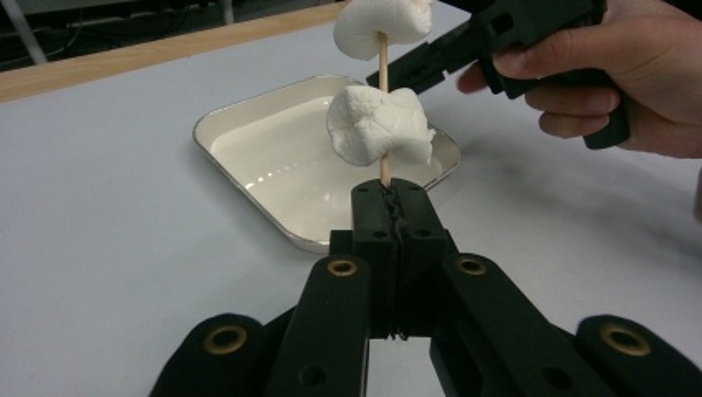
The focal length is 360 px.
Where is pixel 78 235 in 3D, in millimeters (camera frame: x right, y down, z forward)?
(-153, 21, 201)

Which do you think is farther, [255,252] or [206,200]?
[206,200]

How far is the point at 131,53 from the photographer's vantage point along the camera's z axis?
1.275ft

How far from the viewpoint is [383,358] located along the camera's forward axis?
0.171 m

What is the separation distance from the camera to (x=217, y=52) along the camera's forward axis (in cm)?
37.0

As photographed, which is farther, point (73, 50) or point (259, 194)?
point (73, 50)

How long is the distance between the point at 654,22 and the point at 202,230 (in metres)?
0.254

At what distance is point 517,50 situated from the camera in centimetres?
17.7

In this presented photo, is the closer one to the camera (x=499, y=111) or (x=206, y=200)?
(x=206, y=200)

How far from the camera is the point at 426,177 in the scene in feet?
0.859

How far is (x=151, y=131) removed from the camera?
0.270m

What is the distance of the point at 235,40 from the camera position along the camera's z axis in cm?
43.5

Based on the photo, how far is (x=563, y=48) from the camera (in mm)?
170

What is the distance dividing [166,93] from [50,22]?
68.52 inches

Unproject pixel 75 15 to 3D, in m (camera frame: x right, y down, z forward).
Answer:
(-1.199, -0.798, 1.551)

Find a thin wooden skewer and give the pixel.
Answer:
[381,62]

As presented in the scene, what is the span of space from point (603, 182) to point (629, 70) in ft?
0.441

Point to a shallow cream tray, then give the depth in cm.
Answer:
(250, 166), 25.2 cm

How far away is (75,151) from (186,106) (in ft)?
0.281
